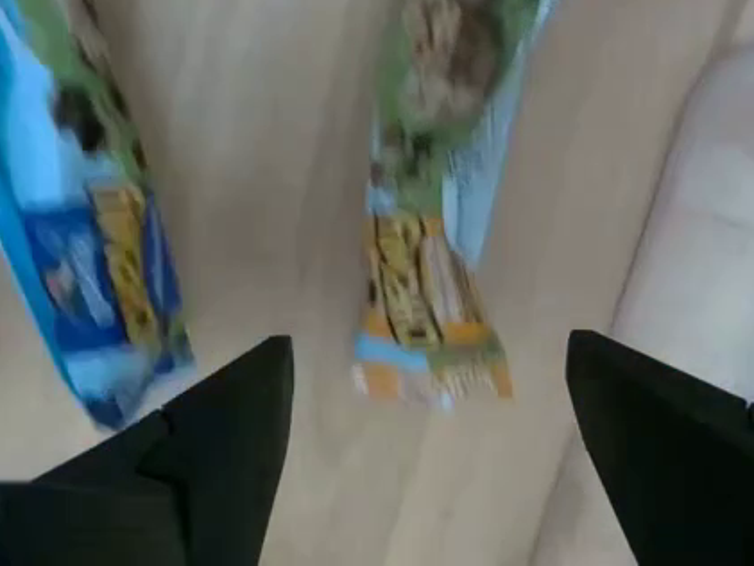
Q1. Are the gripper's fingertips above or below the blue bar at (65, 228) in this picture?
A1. Below.

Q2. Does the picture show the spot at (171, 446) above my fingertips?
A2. No.

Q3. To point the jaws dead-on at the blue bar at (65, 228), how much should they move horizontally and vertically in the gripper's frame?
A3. Left: 0.07 m; up: 0.02 m.

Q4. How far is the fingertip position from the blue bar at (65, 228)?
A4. About 0.07 m.

